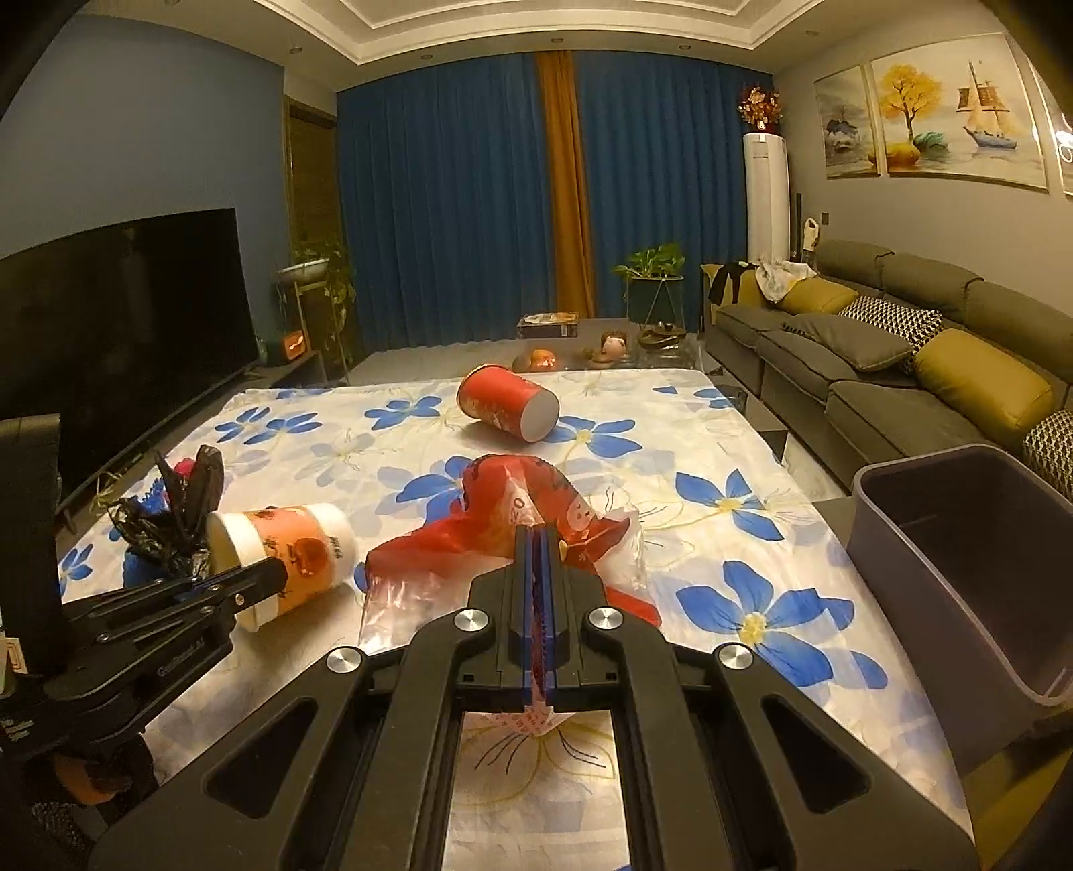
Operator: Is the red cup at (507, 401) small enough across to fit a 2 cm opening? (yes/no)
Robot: No.
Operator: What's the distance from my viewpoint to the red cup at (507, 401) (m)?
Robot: 0.395 m.
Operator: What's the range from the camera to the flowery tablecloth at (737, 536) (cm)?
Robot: 26.6 cm.
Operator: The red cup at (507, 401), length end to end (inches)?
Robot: 4.2 in.
